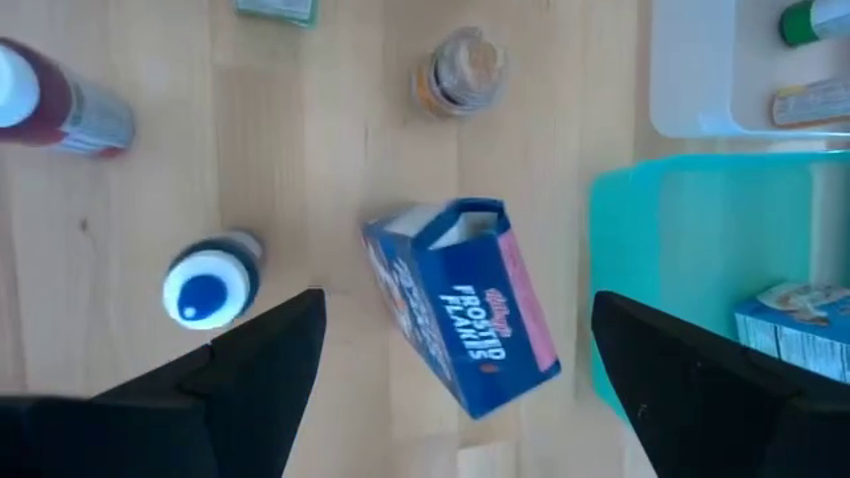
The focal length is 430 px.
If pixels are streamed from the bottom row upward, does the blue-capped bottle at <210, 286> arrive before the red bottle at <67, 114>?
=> Yes.
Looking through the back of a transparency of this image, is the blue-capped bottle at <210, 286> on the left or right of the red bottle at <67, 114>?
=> Left.
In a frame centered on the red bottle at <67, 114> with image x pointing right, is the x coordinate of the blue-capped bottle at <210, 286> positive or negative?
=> Positive.
